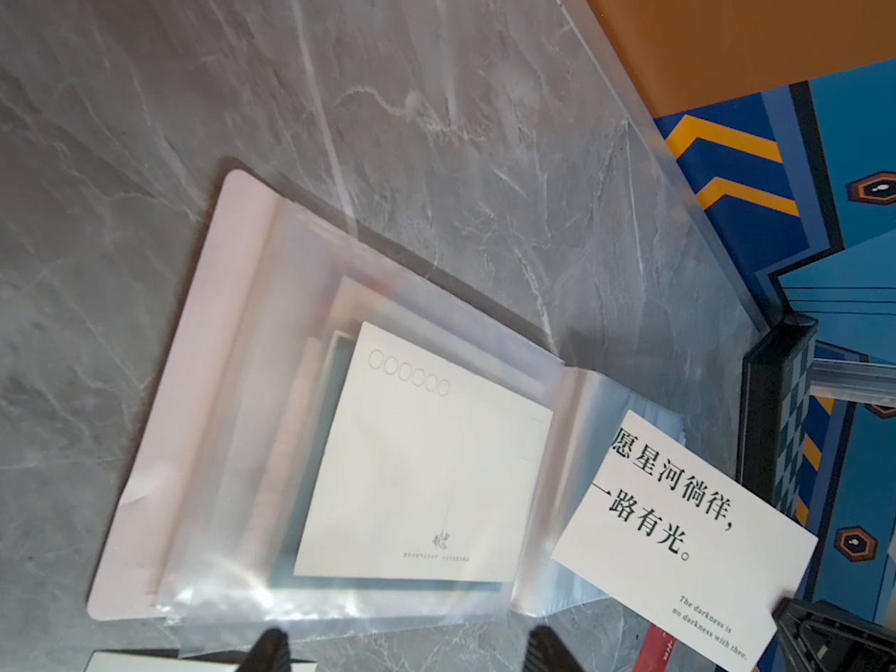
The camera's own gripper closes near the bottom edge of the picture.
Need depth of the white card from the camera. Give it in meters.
about 0.282 metres
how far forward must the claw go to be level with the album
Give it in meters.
about 0.082 metres
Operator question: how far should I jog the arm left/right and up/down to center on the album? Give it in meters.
0.075 metres left, then 0.017 metres up
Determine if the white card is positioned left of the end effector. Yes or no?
no
